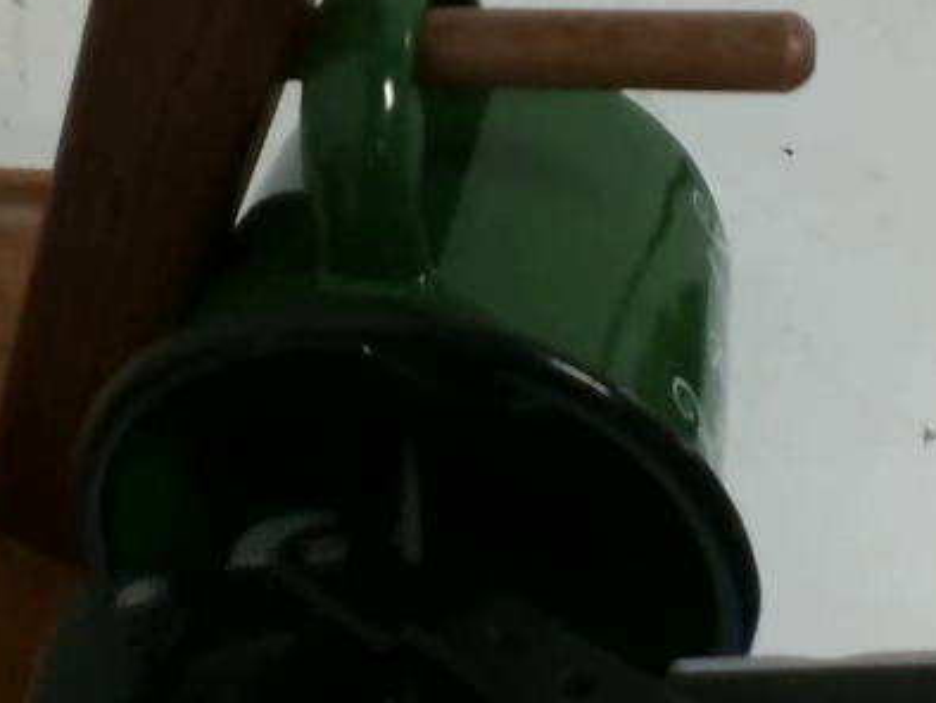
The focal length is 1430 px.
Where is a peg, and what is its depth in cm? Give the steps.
Pixel: (618, 51)
Opposite edges: (421, 48), (816, 52)
Apparent size = √((816 − 421)² + (52 − 48)²) = 395 px
Real size ≈ 4.5 cm
Depth = focal length × real size / apparent size = 1430 × 4.5 / 395 = 16.3 cm
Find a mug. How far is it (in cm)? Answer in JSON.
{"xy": [549, 231], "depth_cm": 18.2}
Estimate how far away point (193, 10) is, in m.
0.161
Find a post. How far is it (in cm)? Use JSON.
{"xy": [200, 100], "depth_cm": 17.0}
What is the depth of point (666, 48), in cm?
15.9
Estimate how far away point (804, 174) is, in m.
0.431
